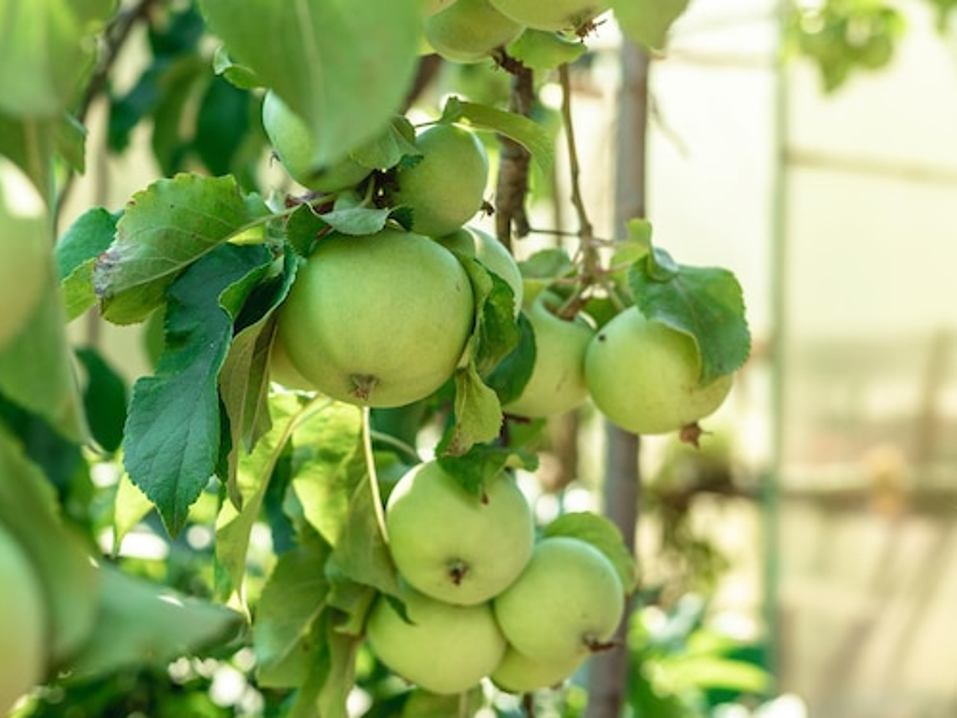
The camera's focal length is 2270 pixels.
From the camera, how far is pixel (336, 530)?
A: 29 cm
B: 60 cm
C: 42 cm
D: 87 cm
D
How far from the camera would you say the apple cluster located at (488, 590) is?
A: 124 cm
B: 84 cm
B
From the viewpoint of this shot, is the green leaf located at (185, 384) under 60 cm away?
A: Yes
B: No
B
